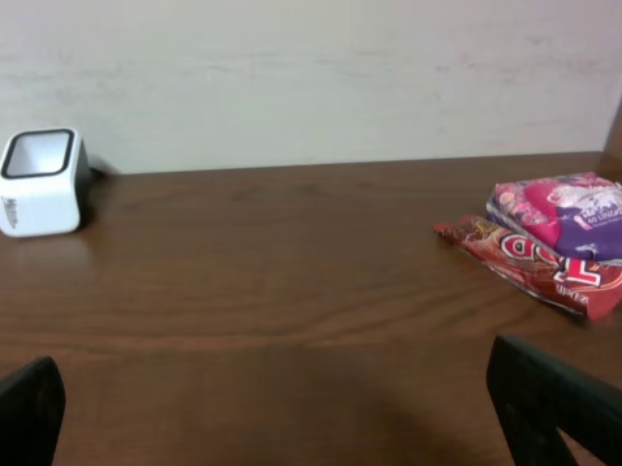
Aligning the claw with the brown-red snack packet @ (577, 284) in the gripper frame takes 234 millimeters to the right and 96 millimeters down.
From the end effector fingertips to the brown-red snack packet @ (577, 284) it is 321 millimeters.
